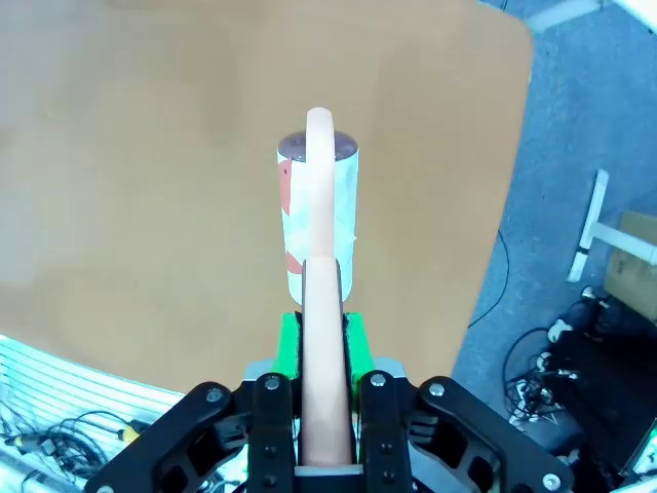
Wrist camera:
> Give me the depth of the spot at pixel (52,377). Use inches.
Maybe 23.4 in.
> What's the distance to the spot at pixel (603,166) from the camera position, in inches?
46.8 in, roughly.
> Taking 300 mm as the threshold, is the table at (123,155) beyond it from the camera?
Yes
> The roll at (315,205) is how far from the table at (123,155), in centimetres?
About 36.7 cm, straight-line.
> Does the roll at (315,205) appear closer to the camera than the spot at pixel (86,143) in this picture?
Yes
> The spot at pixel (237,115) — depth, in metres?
Close to 0.400 m.
